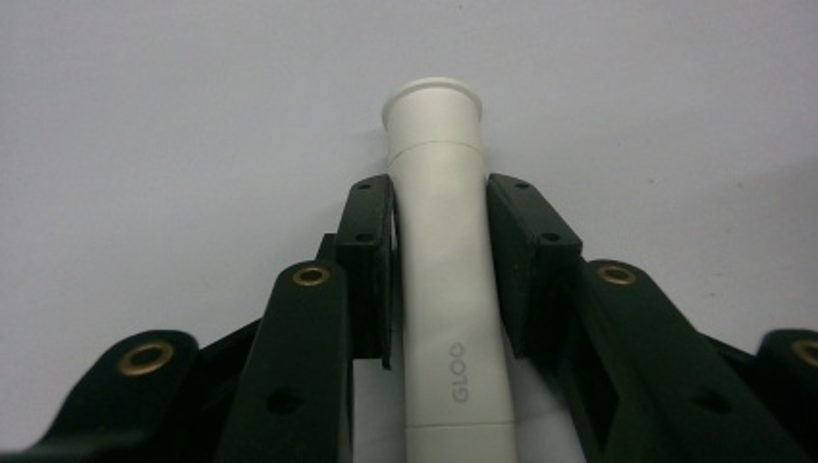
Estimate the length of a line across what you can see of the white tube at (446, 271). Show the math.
True size ≈ 1.8 cm
Edge pixels: (405, 274), (493, 268)
Size in pixels = √((493 - 405)² + (274 - 268)²) = 88 px
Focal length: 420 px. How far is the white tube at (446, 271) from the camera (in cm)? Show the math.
Distance from the camera = focal length × true size / size in pixels = 420 × 1.8 / 88 = 8.6 cm
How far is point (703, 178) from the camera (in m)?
0.116
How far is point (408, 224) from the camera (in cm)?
9.0
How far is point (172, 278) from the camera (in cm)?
11.1
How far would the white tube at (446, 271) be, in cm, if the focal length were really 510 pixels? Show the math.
Distance from the camera = focal length × true size / size in pixels = 510 × 1.8 / 88 = 10.4 cm
